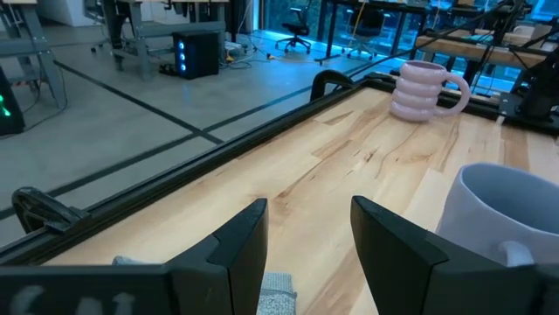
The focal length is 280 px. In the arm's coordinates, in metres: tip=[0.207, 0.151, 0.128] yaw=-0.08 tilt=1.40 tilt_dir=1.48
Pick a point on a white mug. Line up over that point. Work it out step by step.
White mug: at (500, 220)
Spot straight below the gripper: below the image
Error right in the image ≈ 0.140 m
Error up in the image ≈ 0.058 m
Image right, in the arm's axes = (cos(yaw), sin(yaw)) = (cos(-0.08), sin(-0.08)) = (0.997, -0.080)
Image up, in the arm's axes = (-sin(yaw), cos(yaw)) = (0.080, 0.997)
Move = error right × image right + error up × image up = 0.140 × (0.997, -0.080) + 0.058 × (0.080, 0.997) = (0.144, 0.047) m
New position = tip + move = (0.207, 0.151) + (0.144, 0.047) = (0.351, 0.198) m
Distance to move = √(0.144² + 0.047²) = 0.151 m
Already lined up (within 0.02 m)? 0.151 ≥ 0.02, so no
